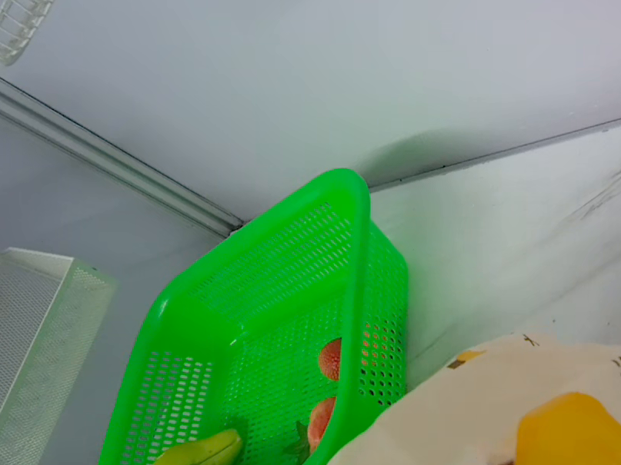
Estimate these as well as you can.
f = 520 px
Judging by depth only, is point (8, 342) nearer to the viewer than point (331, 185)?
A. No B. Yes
A
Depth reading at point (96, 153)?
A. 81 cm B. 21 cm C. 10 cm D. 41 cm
A
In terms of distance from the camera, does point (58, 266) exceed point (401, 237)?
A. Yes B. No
A
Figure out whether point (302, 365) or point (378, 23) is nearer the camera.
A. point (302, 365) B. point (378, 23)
B
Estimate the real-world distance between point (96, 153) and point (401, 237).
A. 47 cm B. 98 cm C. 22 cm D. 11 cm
A
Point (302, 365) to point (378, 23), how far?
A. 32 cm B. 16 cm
A
